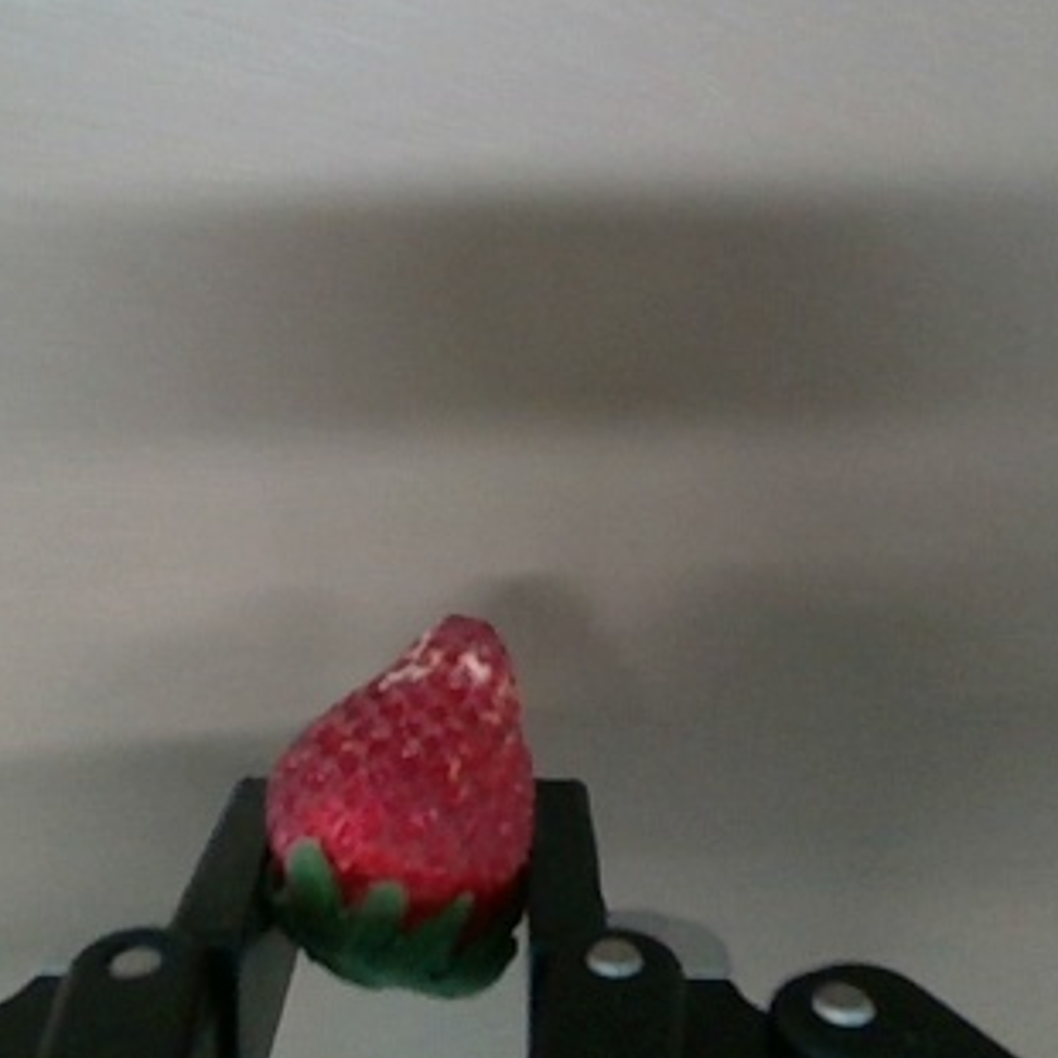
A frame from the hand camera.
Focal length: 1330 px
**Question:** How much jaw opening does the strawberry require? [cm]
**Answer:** I'd put it at 2.8cm.

